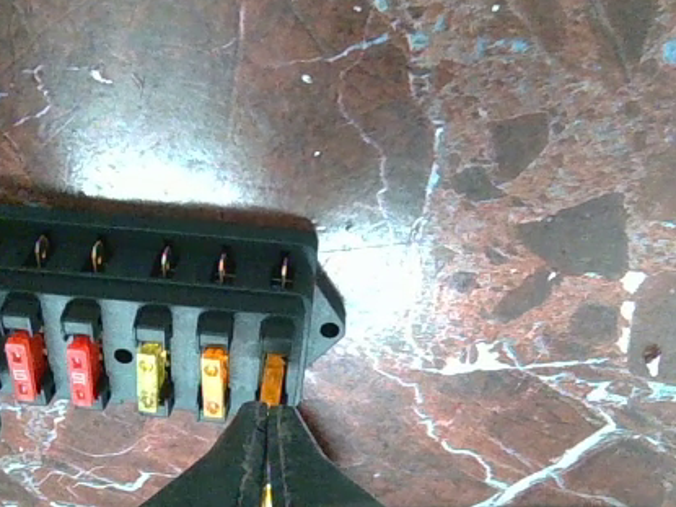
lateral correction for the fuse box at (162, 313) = left
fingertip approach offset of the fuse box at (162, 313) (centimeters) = 2
